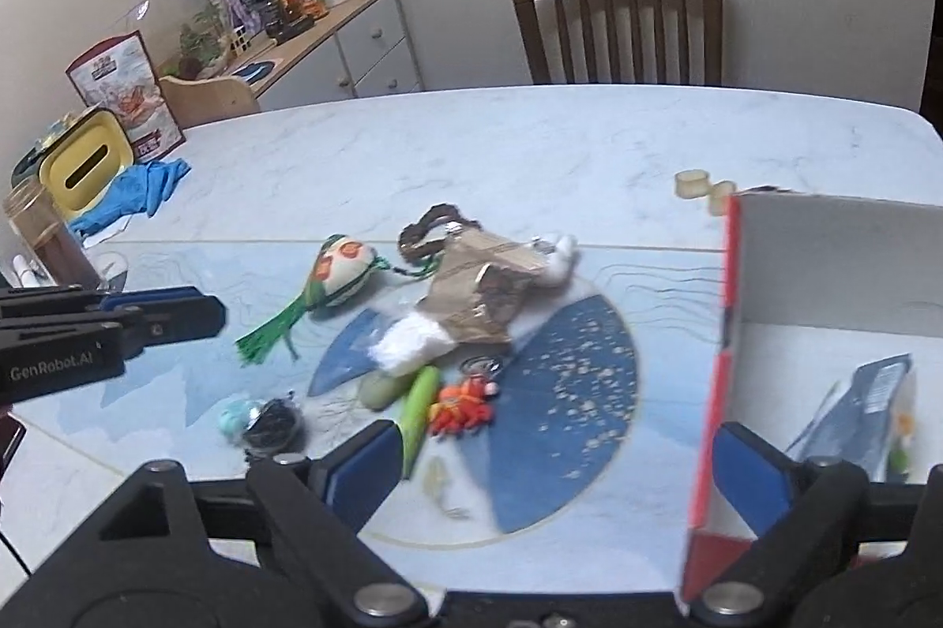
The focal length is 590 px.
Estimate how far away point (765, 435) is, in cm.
33.4
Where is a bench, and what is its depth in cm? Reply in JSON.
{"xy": [574, 150], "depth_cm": 59.7}
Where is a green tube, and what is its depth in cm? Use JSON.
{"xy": [420, 406], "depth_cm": 37.6}
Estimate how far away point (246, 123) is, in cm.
83.4
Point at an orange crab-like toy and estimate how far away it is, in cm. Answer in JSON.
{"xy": [465, 406], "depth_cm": 37.2}
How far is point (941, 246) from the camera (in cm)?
31.3
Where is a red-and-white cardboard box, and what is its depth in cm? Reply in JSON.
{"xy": [922, 260], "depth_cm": 32.4}
